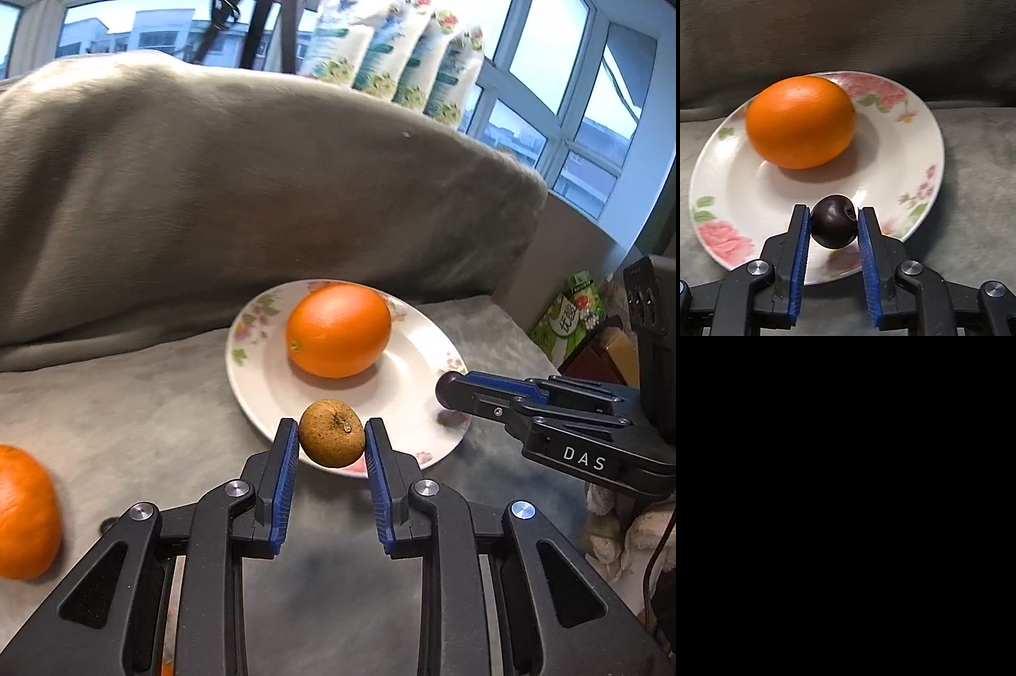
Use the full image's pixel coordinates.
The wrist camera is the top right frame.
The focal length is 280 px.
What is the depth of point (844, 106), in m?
0.177
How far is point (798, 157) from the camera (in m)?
0.179
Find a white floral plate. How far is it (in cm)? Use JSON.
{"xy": [720, 184], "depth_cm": 19.9}
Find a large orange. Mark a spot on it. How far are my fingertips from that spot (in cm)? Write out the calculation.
Where the fingertips would meet: pixel (832, 221), depth ≈ 12.9 cm
Large orange: pixel (801, 128), depth ≈ 16.8 cm
Ahead = object depth - fingertip depth = 16.8 - 12.9 = 3.9 cm
Right of the fingertips ≈ -1.9 cm
Down from the fingertips ≈ -4.7 cm
Distance = √(ahead² + right² + down²) = √(3.9² + (-1.9)² + (-4.7)²) = 6.4 cm
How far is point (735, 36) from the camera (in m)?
0.215
